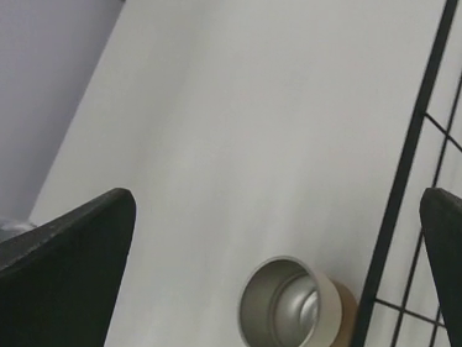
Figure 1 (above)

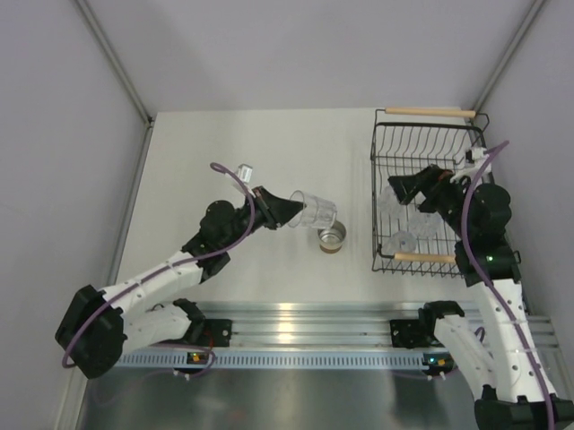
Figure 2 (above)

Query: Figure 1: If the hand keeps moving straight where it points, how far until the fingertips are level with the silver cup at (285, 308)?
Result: 7.4 cm.
